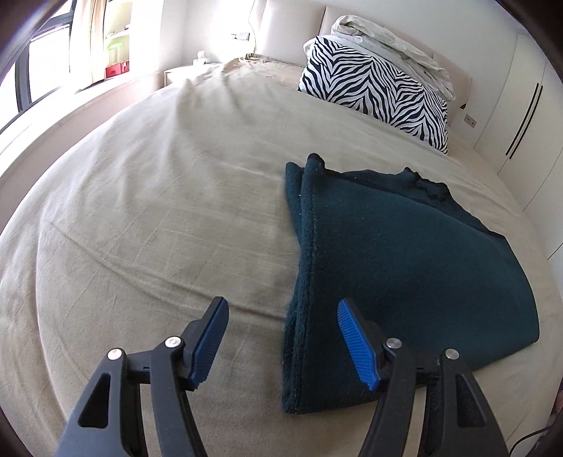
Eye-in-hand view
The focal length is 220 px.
camera range to the dark teal sweater at pixel (380, 267) ... 7 in
camera-to-point (152, 191) distance ... 7 in
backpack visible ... 0
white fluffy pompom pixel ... Not visible
beige bedsheet pixel ... (158, 218)
point (269, 194) z-depth ... 8 in
